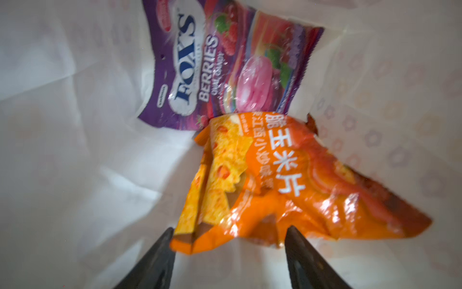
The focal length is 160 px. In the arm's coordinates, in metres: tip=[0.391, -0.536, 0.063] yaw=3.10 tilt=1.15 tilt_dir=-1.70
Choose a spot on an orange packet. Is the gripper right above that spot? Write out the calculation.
Orange packet: at (275, 187)
Going straight down, the gripper lands at: (228, 235)
Offset right in the picture ≈ 0.033 m
Offset up in the picture ≈ 0.028 m
Picture right, in the arm's axes = (cos(yaw), sin(yaw)) = (cos(3.10), sin(3.10)) = (-0.999, 0.042)
Picture up, in the arm's axes = (-sin(yaw), cos(yaw)) = (-0.042, -0.999)
Move = offset right × picture right + offset up × picture up = 0.033 × (-0.999, 0.042) + 0.028 × (-0.042, -0.999) = (-0.034, -0.027) m
Target = tip + move = (0.391, -0.536) + (-0.034, -0.027) = (0.357, -0.563) m
Length of the move = √((-0.034)² + (-0.027)²) = 0.043 m
Lined up (within 0.02 m)? 0.043 ≥ 0.02, so no
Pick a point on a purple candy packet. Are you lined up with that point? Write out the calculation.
Purple candy packet: at (212, 62)
Going straight down, the gripper lands at: (228, 235)
Offset right in the picture ≈ -0.021 m
Offset up in the picture ≈ 0.136 m
Picture right, in the arm's axes = (cos(yaw), sin(yaw)) = (cos(3.10), sin(3.10)) = (-0.999, 0.042)
Picture up, in the arm's axes = (-sin(yaw), cos(yaw)) = (-0.042, -0.999)
Move = offset right × picture right + offset up × picture up = -0.021 × (-0.999, 0.042) + 0.136 × (-0.042, -0.999) = (0.015, -0.137) m
Target = tip + move = (0.391, -0.536) + (0.015, -0.137) = (0.406, -0.673) m
Length of the move = √(0.015² + (-0.137)²) = 0.138 m
Lined up (within 0.02 m)? 0.138 ≥ 0.02, so no
